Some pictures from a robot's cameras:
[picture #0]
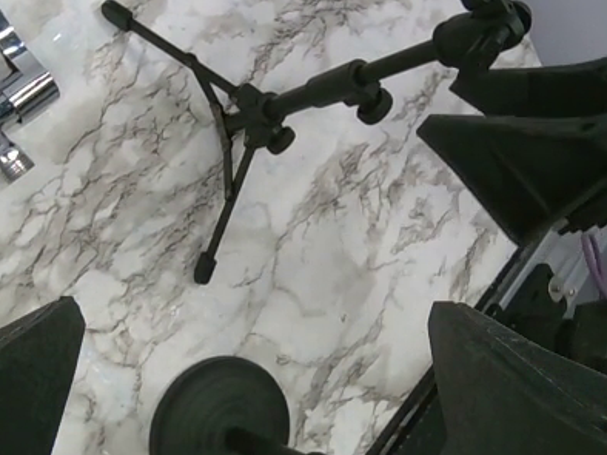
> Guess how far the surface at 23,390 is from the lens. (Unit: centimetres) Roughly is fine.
11cm
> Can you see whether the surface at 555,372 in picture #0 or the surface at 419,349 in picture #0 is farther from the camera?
The surface at 419,349 in picture #0
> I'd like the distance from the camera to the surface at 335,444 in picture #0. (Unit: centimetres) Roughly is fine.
50cm
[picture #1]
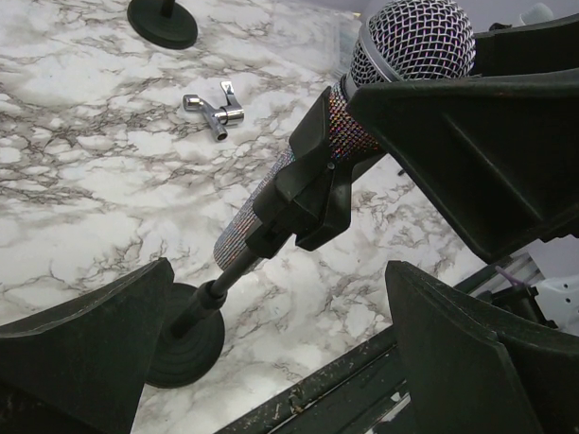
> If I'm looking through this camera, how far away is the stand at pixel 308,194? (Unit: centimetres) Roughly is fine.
15cm
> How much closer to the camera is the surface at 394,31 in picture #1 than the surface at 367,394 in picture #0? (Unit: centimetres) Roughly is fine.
38cm
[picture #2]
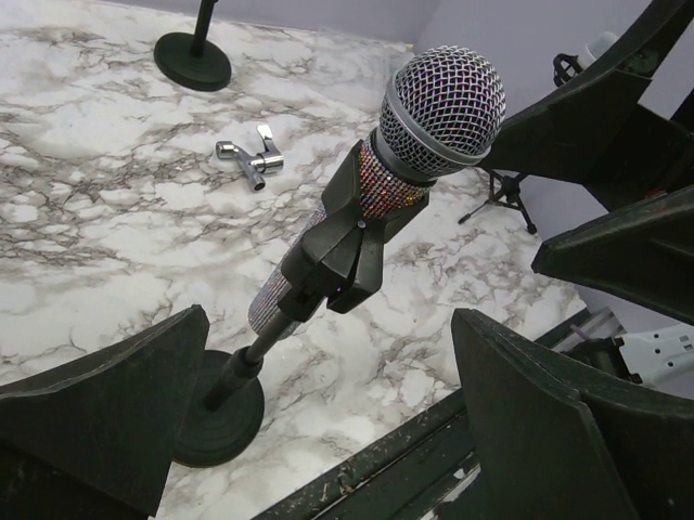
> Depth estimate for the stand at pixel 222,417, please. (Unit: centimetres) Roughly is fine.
40cm
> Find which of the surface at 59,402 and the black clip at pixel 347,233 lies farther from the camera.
The black clip at pixel 347,233
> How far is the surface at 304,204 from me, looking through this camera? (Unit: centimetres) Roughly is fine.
60cm
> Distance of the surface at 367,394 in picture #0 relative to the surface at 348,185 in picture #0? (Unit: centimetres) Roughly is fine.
18cm
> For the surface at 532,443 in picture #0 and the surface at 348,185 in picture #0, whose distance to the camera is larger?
The surface at 348,185 in picture #0
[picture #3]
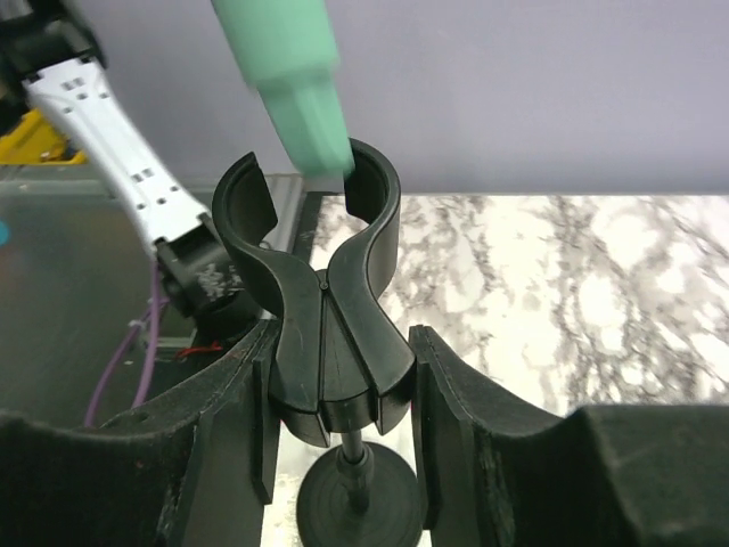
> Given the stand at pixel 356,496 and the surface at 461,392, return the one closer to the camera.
The surface at 461,392
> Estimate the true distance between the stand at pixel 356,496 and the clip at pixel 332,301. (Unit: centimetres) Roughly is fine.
29cm
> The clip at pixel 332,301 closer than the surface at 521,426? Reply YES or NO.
NO
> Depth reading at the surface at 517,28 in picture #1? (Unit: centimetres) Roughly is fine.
17cm
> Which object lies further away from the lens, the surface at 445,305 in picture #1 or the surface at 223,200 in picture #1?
The surface at 223,200 in picture #1
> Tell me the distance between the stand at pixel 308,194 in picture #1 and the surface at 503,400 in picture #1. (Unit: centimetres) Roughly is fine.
10cm
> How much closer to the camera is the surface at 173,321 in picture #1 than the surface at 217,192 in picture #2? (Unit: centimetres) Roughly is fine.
15cm
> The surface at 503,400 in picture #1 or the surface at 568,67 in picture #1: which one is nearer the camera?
The surface at 503,400 in picture #1
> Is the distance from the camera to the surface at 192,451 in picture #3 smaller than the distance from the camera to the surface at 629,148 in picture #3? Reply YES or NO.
YES
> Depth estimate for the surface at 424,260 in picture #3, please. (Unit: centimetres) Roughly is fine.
58cm
